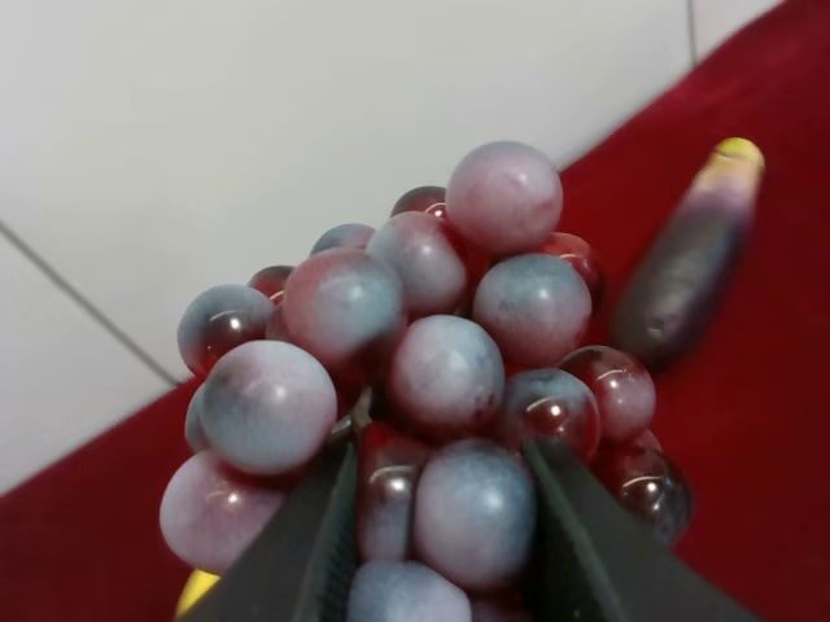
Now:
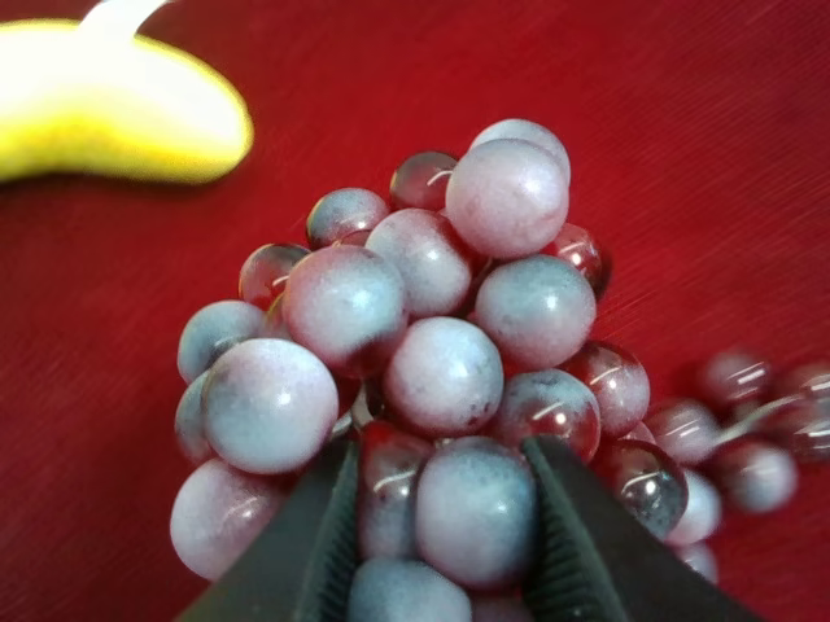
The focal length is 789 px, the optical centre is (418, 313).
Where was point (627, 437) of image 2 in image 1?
moved
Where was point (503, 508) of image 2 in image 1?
moved
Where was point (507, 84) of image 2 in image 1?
[740, 508]
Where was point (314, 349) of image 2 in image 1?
moved
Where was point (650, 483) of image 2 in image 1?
moved
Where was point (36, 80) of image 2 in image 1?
hidden
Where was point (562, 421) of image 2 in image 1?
moved
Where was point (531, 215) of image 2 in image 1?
moved
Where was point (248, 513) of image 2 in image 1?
moved
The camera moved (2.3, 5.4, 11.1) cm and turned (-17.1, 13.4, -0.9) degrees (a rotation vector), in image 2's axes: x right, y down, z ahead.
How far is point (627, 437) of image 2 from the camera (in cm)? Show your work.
In image 1: it moved, so can't triangulate
Estimated depth ≈ 13.1 cm
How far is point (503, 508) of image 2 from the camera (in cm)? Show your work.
In image 1: it moved, so can't triangulate
Estimated depth ≈ 9.6 cm
